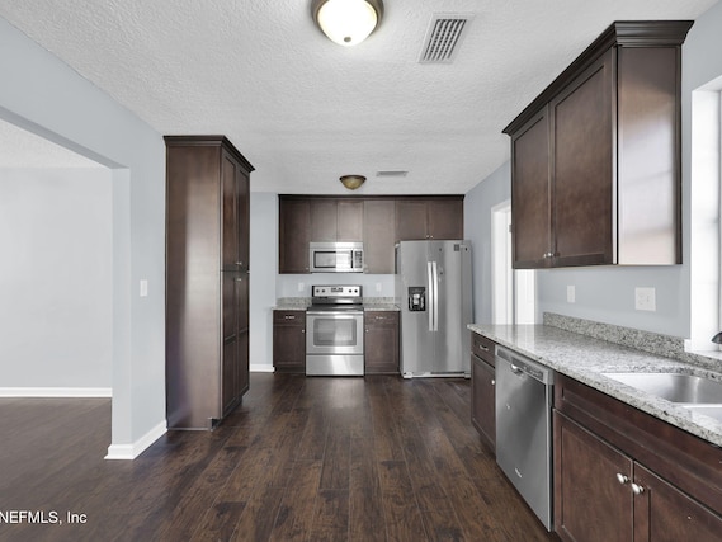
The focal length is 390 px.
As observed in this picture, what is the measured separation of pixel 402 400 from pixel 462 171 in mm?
2579

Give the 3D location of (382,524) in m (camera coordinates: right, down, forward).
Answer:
(0.11, 1.33, 2.05)

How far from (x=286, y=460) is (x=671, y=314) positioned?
2.48 meters

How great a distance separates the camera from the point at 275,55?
80.1 inches

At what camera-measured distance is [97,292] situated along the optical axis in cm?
417

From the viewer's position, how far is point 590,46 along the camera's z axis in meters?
1.98

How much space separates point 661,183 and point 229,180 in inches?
121

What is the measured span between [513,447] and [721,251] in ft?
4.74

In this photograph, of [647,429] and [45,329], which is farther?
[45,329]

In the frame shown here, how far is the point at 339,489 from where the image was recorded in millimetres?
2386

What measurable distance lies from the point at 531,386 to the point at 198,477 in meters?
2.14

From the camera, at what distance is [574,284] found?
275cm

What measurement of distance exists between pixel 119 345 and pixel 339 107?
2.32 meters

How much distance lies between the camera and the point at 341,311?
5.11m

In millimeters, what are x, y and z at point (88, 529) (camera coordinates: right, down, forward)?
(-1422, 1348, 1997)

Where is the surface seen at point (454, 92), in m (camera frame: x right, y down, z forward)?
(0.59, -1.14, 2.48)

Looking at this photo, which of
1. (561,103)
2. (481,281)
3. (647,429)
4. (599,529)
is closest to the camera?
(647,429)

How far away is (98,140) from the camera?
2.43 m

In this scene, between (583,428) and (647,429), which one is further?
(583,428)

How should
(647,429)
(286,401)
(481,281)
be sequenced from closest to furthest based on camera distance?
(647,429)
(286,401)
(481,281)

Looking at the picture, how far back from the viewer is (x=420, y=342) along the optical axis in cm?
498

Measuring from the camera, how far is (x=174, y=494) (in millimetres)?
2324

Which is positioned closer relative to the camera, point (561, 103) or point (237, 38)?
point (237, 38)
